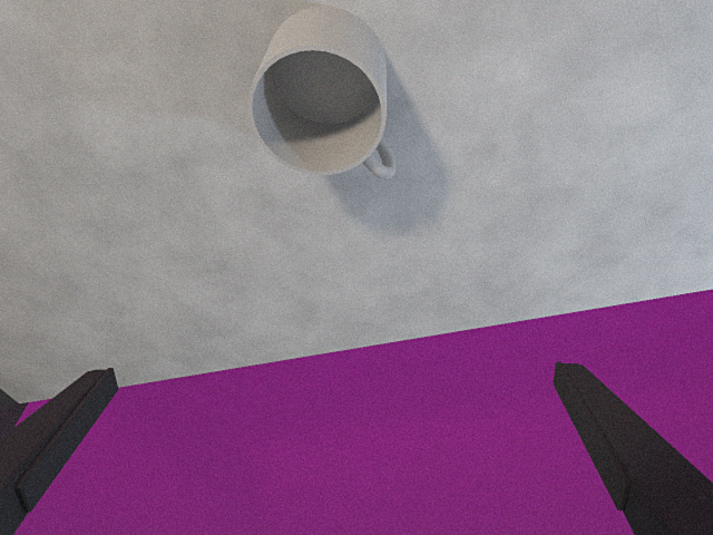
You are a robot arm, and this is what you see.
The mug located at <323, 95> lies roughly 350 mm from the fingertips.
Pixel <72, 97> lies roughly 428 mm from the fingertips.
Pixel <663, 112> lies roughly 425 mm from the fingertips.
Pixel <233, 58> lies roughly 361 mm from the fingertips.
